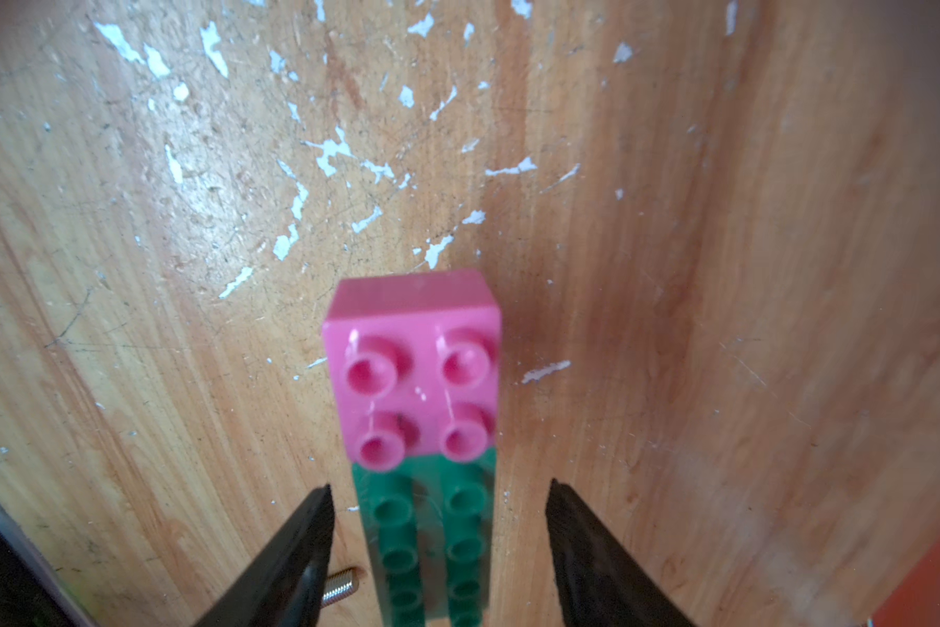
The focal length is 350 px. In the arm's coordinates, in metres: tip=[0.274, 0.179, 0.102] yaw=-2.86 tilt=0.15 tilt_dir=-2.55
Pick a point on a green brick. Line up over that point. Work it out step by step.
Green brick: at (429, 544)
Spot straight below the gripper: (443, 505)
Offset right in the picture ≈ -0.005 m
Offset up in the picture ≈ 0.004 m
Picture right, in the arm's axes = (cos(yaw), sin(yaw)) = (cos(-2.86), sin(-2.86)) = (-0.961, -0.278)
Picture up, in the arm's axes = (-sin(yaw), cos(yaw)) = (0.278, -0.961)
Move = offset right × picture right + offset up × picture up = -0.005 × (-0.961, -0.278) + 0.004 × (0.278, -0.961) = (0.006, -0.002) m
Goal = tip + move = (0.274, 0.179) + (0.006, -0.002) = (0.280, 0.177) m
Length of the move = √(0.006² + (-0.002)²) = 0.006 m
Lined up already (within 0.02 m)? 0.006 < 0.02, so yes
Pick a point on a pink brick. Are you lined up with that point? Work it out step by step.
Pink brick: at (416, 373)
Spot straight below the gripper: (443, 505)
Offset right in the picture ≈ -0.007 m
Offset up in the picture ≈ 0.047 m
Picture right, in the arm's axes = (cos(yaw), sin(yaw)) = (cos(-2.86), sin(-2.86)) = (-0.961, -0.278)
Picture up, in the arm's axes = (-sin(yaw), cos(yaw)) = (0.278, -0.961)
Move = offset right × picture right + offset up × picture up = -0.007 × (-0.961, -0.278) + 0.047 × (0.278, -0.961) = (0.020, -0.043) m
Goal = tip + move = (0.274, 0.179) + (0.020, -0.043) = (0.294, 0.136) m
Length of the move = √(0.020² + (-0.043)²) = 0.047 m
Lined up (within 0.02 m)? 0.047 ≥ 0.02, so no
